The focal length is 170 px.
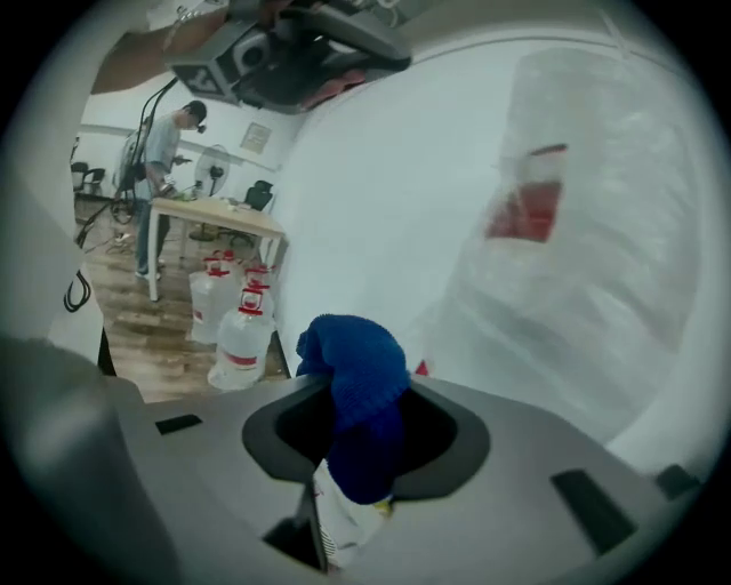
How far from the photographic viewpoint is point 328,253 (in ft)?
2.653

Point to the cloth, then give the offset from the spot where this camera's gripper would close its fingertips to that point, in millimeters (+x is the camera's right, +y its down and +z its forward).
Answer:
(354, 363), offset (1, -17, -26)

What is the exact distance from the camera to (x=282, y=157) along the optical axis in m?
2.804

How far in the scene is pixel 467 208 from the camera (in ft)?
1.155

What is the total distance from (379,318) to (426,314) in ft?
0.512

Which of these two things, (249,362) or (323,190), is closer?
(249,362)

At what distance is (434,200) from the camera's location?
0.430m

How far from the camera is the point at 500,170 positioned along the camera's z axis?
0.971 ft

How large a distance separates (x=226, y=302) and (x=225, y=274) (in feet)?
0.523

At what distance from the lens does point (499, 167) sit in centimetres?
29.7

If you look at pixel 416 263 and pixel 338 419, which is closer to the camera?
pixel 338 419

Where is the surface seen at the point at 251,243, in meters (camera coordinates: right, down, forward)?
(-2.066, -0.819, 2.721)

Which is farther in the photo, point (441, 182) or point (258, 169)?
point (258, 169)

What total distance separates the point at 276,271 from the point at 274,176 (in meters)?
2.737

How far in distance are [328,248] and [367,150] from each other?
535 millimetres

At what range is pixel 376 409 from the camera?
0.231 feet

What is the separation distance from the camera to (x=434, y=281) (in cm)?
39.8

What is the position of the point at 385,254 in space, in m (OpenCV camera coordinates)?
(0.057, -0.112, 0.540)
